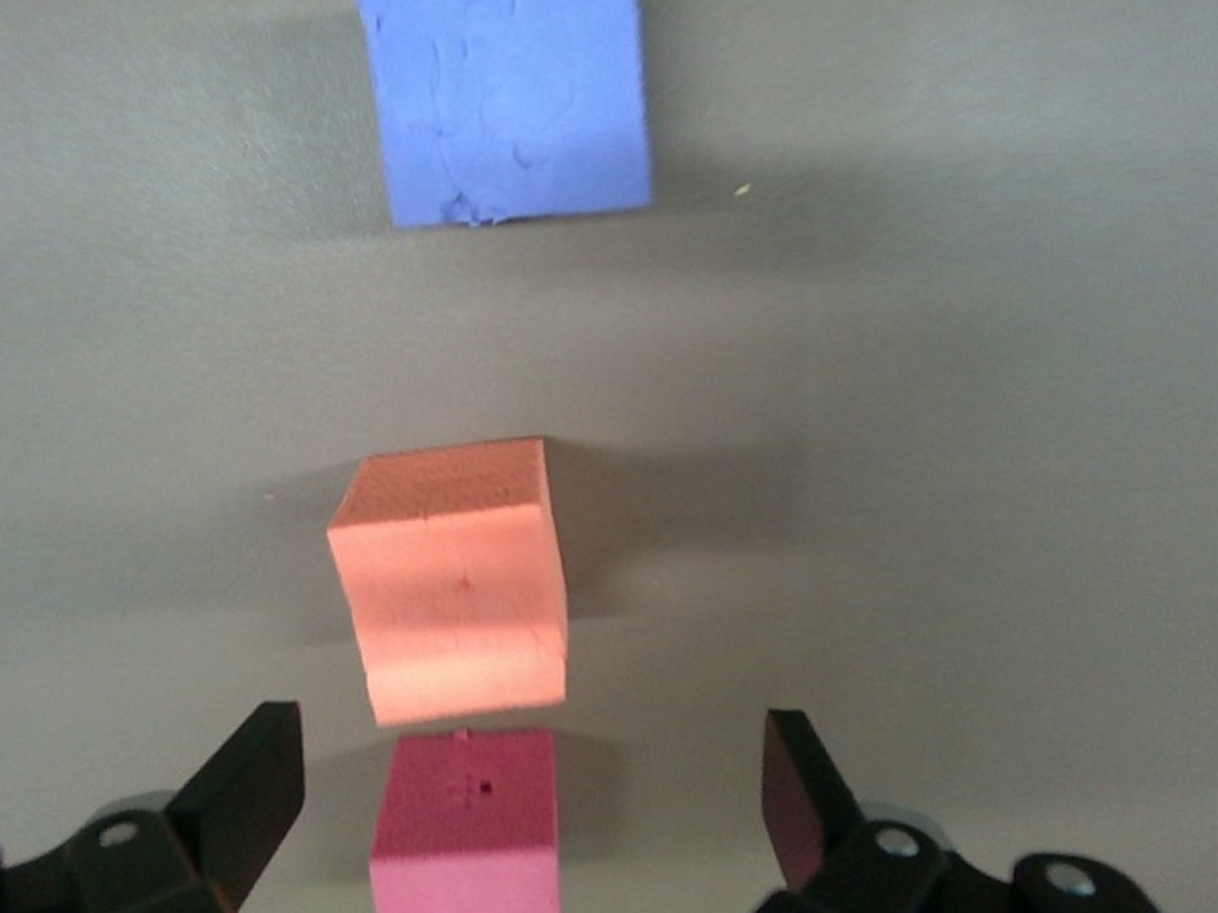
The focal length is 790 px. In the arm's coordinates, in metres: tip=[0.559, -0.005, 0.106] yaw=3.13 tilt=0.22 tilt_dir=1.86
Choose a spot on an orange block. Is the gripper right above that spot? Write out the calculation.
Orange block: pixel (455, 570)
Spot straight below the gripper: (533, 616)
Offset right in the picture ≈ -0.021 m
Offset up in the picture ≈ 0.015 m
Picture right, in the arm's axes = (cos(yaw), sin(yaw)) = (cos(3.13), sin(3.13)) = (-1.000, 0.012)
Picture up, in the arm's axes = (-sin(yaw), cos(yaw)) = (-0.012, -1.000)
Move = offset right · picture right + offset up · picture up = -0.021 · (-1.000, 0.012) + 0.015 · (-0.012, -1.000) = (0.021, -0.015) m
Goal = tip + move = (0.559, -0.005) + (0.021, -0.015) = (0.580, -0.020) m
Length of the move = √(0.021² + (-0.015)²) = 0.026 m
Lined up (within 0.02 m)? 0.026 ≥ 0.02, so no
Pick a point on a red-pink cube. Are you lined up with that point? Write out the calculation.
Red-pink cube: pixel (467, 833)
Spot straight below the gripper: (533, 616)
Offset right in the picture ≈ -0.025 m
Offset up in the picture ≈ -0.086 m
Picture right, in the arm's axes = (cos(yaw), sin(yaw)) = (cos(3.13), sin(3.13)) = (-1.000, 0.012)
Picture up, in the arm's axes = (-sin(yaw), cos(yaw)) = (-0.012, -1.000)
Move = offset right · picture right + offset up · picture up = -0.025 · (-1.000, 0.012) + (-0.086) · (-0.012, -1.000) = (0.026, 0.086) m
Goal = tip + move = (0.559, -0.005) + (0.026, 0.086) = (0.585, 0.081) m
Length of the move = √(0.026² + 0.086²) = 0.090 m
Lined up (within 0.02 m)? 0.090 ≥ 0.02, so no
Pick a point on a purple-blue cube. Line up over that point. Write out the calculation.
Purple-blue cube: pixel (503, 89)
Spot straight below the gripper: (533, 616)
Offset right in the picture ≈ -0.002 m
Offset up in the picture ≈ 0.135 m
Picture right, in the arm's axes = (cos(yaw), sin(yaw)) = (cos(3.13), sin(3.13)) = (-1.000, 0.012)
Picture up, in the arm's axes = (-sin(yaw), cos(yaw)) = (-0.012, -1.000)
Move = offset right · picture right + offset up · picture up = -0.002 · (-1.000, 0.012) + 0.135 · (-0.012, -1.000) = (0.000, -0.135) m
Goal = tip + move = (0.559, -0.005) + (0.000, -0.135) = (0.559, -0.140) m
Length of the move = √(0.000² + (-0.135)²) = 0.135 m
Lined up before moving (within 0.02 m)? 0.135 ≥ 0.02, so no
